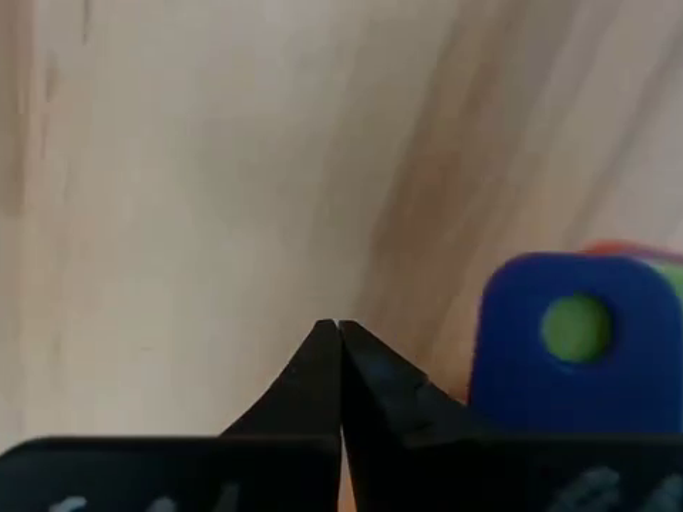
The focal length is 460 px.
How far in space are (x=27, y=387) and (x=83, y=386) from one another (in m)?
0.025

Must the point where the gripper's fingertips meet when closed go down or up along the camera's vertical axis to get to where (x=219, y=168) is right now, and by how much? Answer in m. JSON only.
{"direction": "up", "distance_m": 0.044}

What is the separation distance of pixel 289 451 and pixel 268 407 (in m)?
0.031

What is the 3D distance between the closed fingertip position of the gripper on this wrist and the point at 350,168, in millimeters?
46

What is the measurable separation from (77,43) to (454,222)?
0.113 m

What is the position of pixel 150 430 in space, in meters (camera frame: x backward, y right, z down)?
(-0.167, -0.072, 0.066)

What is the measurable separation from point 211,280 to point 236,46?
68 millimetres

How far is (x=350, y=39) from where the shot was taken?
0.374 ft

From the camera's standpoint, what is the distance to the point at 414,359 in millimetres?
146

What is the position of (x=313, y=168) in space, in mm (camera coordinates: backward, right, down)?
(-127, -8, -24)

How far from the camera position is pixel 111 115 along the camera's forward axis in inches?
4.91

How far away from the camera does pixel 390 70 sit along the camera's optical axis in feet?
0.381

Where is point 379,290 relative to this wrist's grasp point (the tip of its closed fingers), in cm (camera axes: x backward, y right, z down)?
(-2.9, 1.1, -0.9)

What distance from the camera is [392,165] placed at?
125 mm

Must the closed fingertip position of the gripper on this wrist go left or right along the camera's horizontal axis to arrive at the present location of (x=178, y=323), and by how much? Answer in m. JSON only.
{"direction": "left", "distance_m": 0.054}

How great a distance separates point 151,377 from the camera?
15.8cm

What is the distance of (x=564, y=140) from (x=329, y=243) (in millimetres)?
65

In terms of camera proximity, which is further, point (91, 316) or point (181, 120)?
point (91, 316)

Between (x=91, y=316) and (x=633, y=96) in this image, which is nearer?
(x=633, y=96)

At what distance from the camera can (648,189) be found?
123 mm

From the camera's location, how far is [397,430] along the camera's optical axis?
0.207 feet

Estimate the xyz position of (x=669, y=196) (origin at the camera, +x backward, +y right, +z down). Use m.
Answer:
(-0.123, 0.081, -0.015)

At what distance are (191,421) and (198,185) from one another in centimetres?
8.9

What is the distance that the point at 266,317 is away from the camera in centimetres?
14.5
